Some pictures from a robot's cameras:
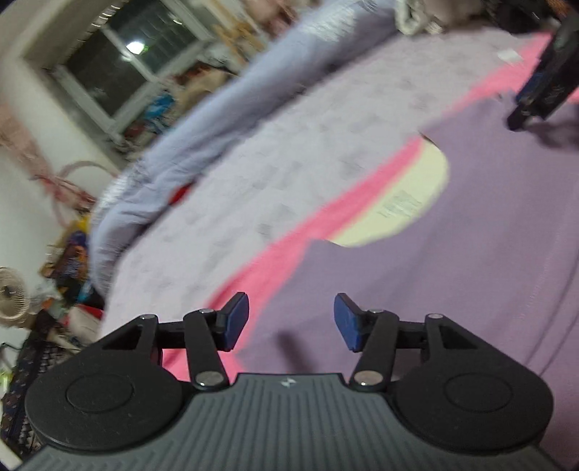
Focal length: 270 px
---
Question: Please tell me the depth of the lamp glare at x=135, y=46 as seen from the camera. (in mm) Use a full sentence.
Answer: As far as I can tell, the lamp glare at x=135, y=46 is 1955 mm from the camera.

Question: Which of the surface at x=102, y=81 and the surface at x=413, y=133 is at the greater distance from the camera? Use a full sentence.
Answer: In terms of distance to the camera, between the surface at x=102, y=81 and the surface at x=413, y=133 the larger belongs to the surface at x=102, y=81.

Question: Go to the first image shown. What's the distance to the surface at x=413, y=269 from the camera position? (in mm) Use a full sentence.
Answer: The depth of the surface at x=413, y=269 is 159 mm.

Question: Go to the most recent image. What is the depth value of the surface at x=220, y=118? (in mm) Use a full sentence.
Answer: The surface at x=220, y=118 sits 674 mm from the camera.

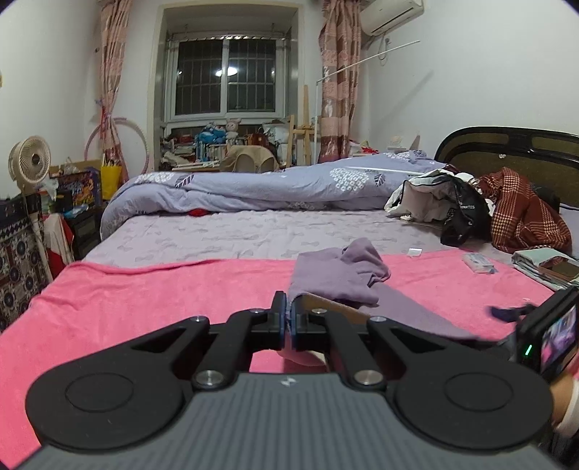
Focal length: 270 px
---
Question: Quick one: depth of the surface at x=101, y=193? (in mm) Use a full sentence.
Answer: Measured from the camera, the surface at x=101, y=193 is 1733 mm away.

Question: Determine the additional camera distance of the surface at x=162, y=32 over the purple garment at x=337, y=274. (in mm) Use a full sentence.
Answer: The extra depth of the surface at x=162, y=32 over the purple garment at x=337, y=274 is 1448 mm.

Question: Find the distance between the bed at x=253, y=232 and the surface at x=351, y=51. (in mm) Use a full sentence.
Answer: The vector from the bed at x=253, y=232 to the surface at x=351, y=51 has a length of 2323 mm.

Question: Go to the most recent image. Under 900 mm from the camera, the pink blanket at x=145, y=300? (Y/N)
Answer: Y.

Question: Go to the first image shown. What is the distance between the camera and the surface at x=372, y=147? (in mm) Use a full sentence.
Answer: The depth of the surface at x=372, y=147 is 315 mm.

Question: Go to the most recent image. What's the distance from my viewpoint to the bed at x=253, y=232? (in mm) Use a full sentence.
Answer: The bed at x=253, y=232 sits 893 mm from the camera.

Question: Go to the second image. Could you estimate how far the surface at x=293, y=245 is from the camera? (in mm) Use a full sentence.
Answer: The surface at x=293, y=245 lies at roughly 796 mm from the camera.

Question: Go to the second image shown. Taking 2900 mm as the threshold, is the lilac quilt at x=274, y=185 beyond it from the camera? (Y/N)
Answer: N.

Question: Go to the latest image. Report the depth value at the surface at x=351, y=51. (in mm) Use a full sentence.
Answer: Looking through the camera, the surface at x=351, y=51 is about 2168 mm away.

